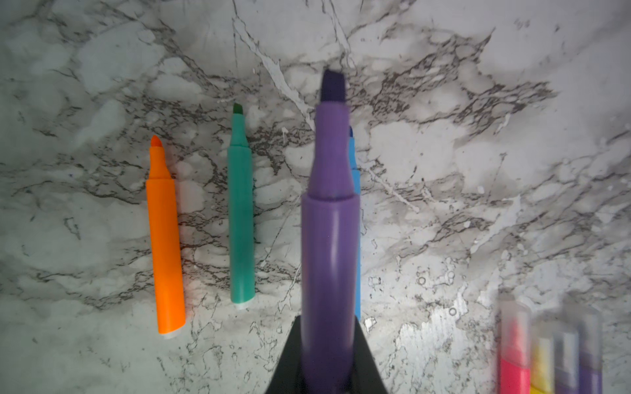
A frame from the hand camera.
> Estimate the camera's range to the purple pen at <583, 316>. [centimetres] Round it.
15 centimetres
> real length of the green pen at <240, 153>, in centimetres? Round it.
12 centimetres
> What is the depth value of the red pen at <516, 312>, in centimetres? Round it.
15 centimetres
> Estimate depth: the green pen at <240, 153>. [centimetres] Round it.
14 centimetres
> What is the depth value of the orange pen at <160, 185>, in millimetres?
139 millimetres
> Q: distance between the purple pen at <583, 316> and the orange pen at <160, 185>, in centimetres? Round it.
30 centimetres
